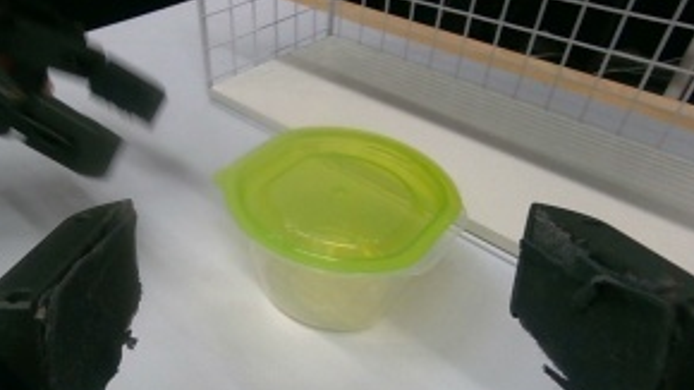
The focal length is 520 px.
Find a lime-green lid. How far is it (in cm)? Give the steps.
Pixel: (341, 197)
Edge pixels: (226, 199), (460, 199)
Span in pixels = 460 − 226 = 234 px
Real span ≈ 10.6 cm
Depth = focal length × real span ÷ span in pixels = 520 × 10.6 ÷ 234 = 23.6 cm
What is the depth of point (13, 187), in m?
0.347
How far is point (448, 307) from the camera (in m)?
0.268
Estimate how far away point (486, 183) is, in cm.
32.5
